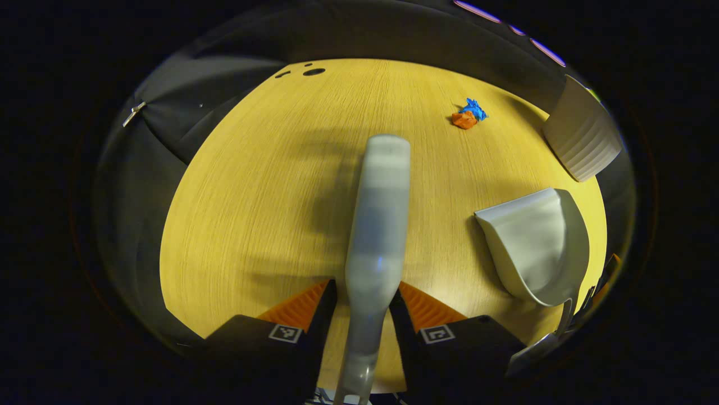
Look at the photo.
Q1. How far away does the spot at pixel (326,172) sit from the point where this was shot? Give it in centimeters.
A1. Approximately 16.9 centimeters.

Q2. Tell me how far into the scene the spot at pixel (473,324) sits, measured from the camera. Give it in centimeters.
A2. It's roughly 5.8 centimeters from the lens.

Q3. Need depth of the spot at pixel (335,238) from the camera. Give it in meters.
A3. It's 0.145 meters away.

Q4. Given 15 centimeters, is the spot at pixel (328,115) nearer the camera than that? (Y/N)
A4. N

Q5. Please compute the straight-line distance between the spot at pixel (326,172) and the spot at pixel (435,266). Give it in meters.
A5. Looks like 0.138 meters.

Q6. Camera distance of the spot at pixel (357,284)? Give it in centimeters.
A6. It's about 10.2 centimeters away.

